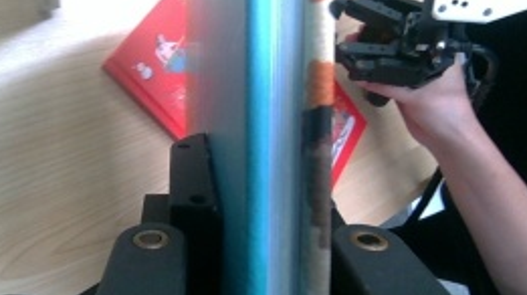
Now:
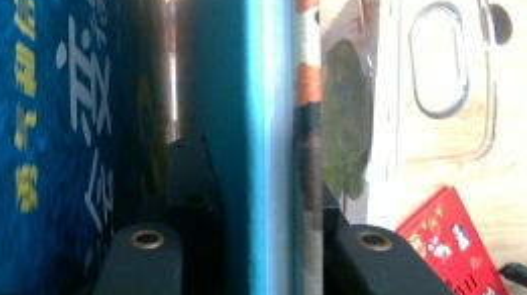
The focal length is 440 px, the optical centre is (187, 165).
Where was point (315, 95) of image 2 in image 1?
moved
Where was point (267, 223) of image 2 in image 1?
moved
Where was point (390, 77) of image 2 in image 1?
out of view
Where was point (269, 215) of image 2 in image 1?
moved
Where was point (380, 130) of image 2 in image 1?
out of view
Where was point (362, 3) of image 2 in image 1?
out of view
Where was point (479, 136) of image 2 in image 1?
out of view
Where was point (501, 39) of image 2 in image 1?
out of view
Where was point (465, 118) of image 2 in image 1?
out of view
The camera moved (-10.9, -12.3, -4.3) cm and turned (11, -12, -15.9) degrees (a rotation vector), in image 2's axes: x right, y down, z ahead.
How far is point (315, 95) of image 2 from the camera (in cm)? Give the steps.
Same point in image 1: it moved, so can't triangulate
Estimated depth ≈ 6.1 cm
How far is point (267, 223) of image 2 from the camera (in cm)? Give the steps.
Same point in image 1: it moved, so can't triangulate
Estimated depth ≈ 6.1 cm
